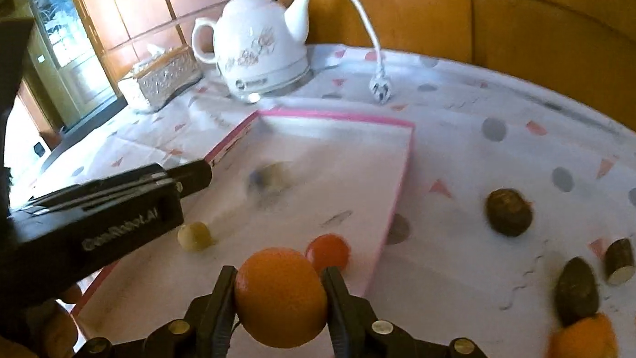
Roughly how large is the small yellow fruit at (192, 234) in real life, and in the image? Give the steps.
Real size ≈ 2.3 cm
Endpoints: (189, 224), (199, 251)
Apparent size = √((199 - 189)² + (251 - 224)²) = 29 px
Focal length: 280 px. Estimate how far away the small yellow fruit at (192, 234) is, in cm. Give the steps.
Depth = focal length × real size / apparent size = 280 × 2.3 / 29 = 22.2 cm
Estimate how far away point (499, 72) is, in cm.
30.3
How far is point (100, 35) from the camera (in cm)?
100.6
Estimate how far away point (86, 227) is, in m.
0.072
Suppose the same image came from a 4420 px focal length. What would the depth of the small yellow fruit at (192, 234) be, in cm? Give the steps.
Depth = focal length × real size / apparent size = 4420 × 2.3 / 29 = 350.6 cm
